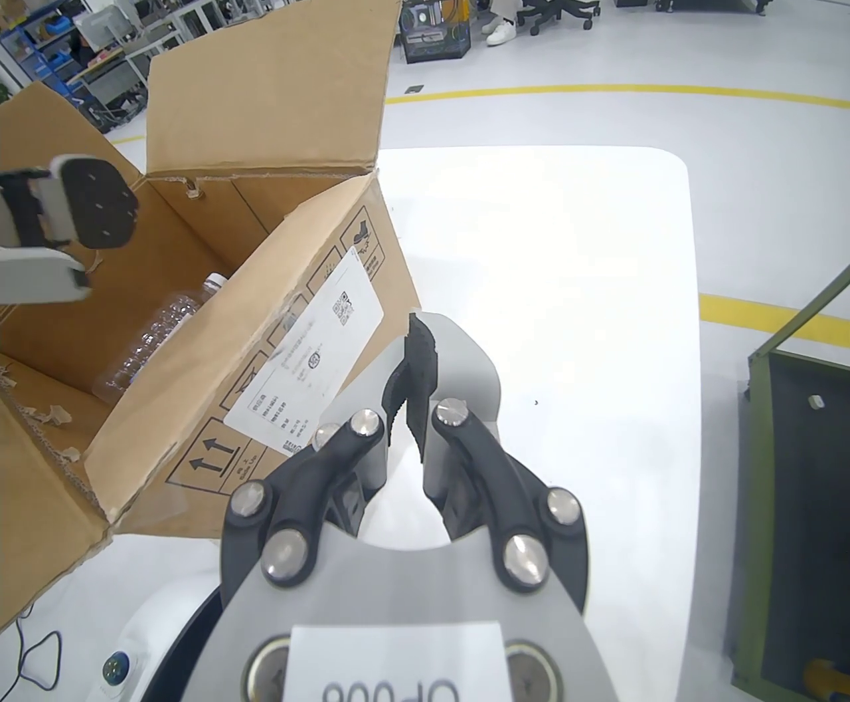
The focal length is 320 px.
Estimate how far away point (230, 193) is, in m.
0.29
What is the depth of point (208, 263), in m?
0.42
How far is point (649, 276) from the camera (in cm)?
29.8
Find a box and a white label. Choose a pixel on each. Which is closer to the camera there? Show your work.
Box: pixel (252, 142), depth ≈ 25.6 cm
White label: pixel (279, 410), depth ≈ 19.1 cm
Comparison: 19.1 < 25.6
Answer: white label
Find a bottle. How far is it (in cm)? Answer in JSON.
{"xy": [113, 383], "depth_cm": 32.5}
